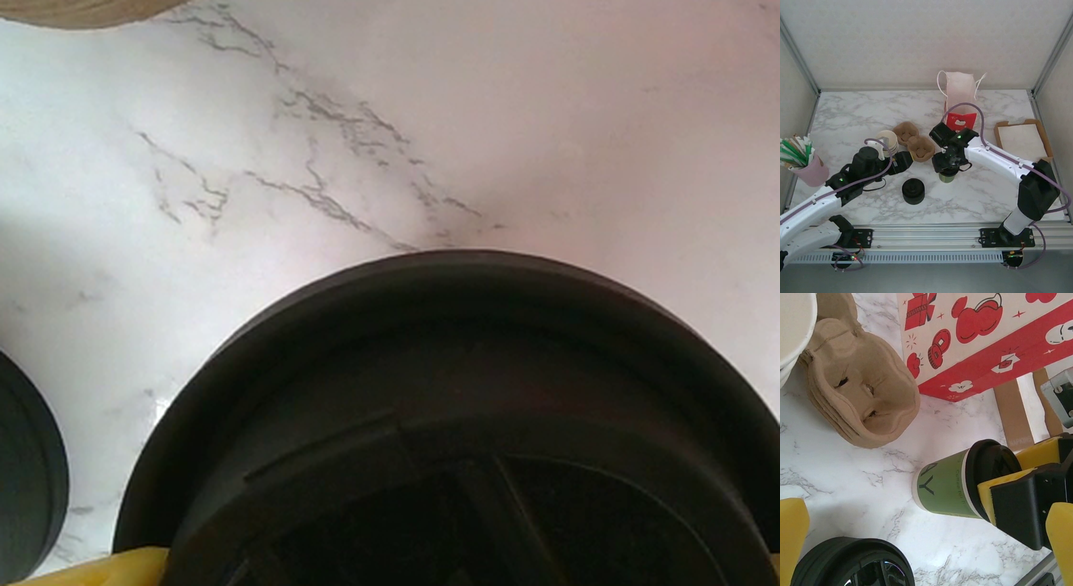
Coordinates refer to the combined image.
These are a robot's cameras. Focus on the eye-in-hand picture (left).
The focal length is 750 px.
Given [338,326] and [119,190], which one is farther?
[119,190]

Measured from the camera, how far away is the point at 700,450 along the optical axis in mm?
82

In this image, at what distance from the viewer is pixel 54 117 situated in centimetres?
19.5

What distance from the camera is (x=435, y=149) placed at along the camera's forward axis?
0.188 m

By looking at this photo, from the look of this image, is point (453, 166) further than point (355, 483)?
Yes

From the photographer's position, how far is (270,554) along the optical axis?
0.262 ft

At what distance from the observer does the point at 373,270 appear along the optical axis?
9.1 cm

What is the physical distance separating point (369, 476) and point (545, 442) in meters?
0.018

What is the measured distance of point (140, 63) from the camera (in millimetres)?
191

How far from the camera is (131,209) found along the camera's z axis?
19.8cm

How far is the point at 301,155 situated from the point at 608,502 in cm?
13.5

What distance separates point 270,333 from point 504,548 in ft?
0.121

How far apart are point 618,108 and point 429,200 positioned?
0.171ft

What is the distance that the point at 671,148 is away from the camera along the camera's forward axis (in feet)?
0.597

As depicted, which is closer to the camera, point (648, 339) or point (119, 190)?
point (648, 339)

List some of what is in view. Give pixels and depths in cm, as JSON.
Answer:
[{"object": "lid", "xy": [463, 504], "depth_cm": 7.7}]

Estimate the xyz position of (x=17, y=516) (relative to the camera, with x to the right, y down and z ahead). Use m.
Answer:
(-0.090, 0.054, 0.190)

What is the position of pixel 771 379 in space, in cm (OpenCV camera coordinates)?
(10.2, 2.3, 19.1)
